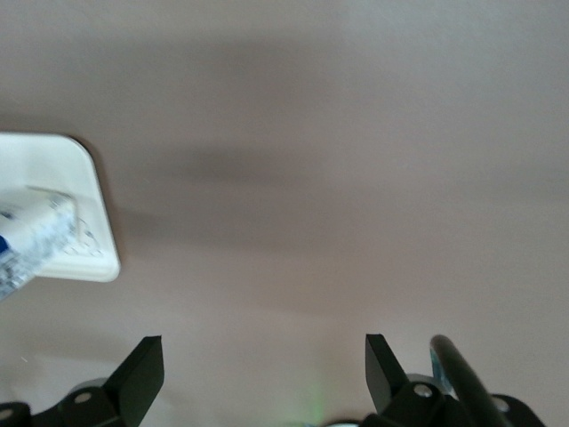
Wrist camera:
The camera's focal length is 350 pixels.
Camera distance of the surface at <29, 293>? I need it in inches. About 22.1 in.
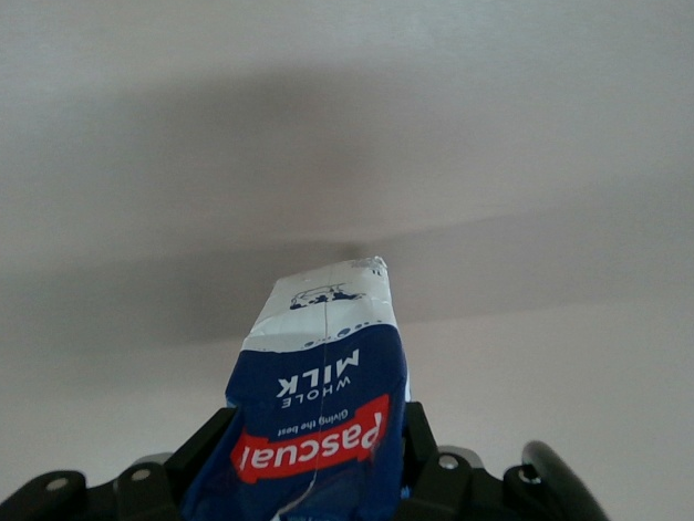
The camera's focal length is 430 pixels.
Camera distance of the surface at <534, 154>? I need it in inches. About 11.6 in.
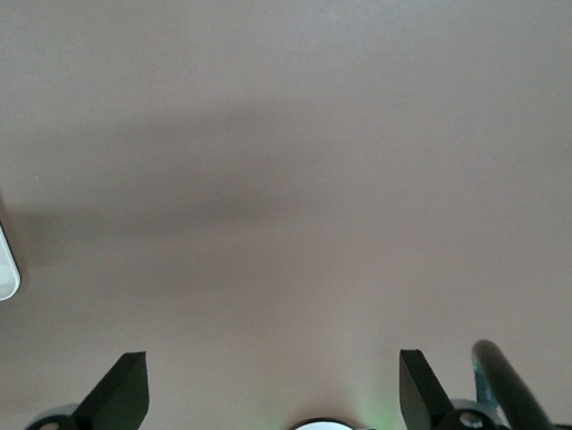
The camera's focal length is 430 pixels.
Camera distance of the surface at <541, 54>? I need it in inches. About 19.5 in.
